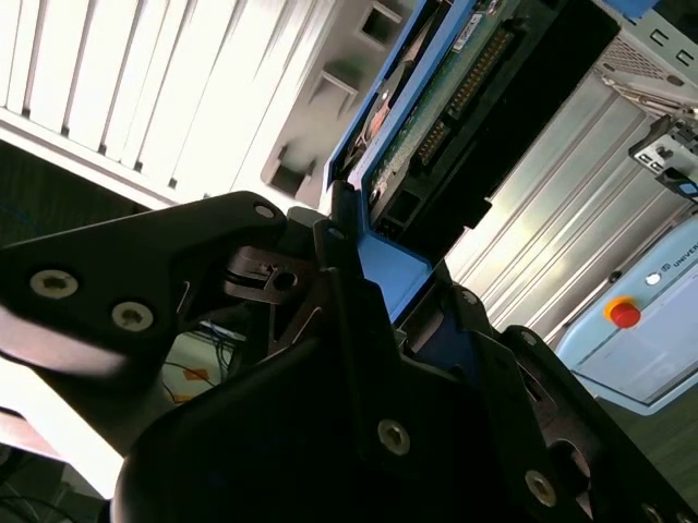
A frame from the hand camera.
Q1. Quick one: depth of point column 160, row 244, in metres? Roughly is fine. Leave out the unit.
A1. 0.08

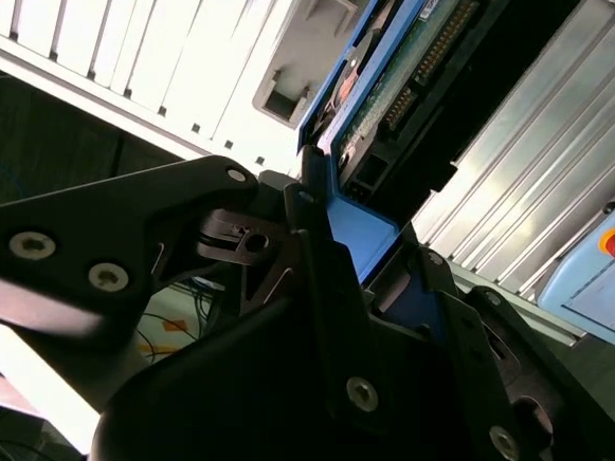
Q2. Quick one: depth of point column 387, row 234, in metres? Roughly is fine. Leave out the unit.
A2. 0.14

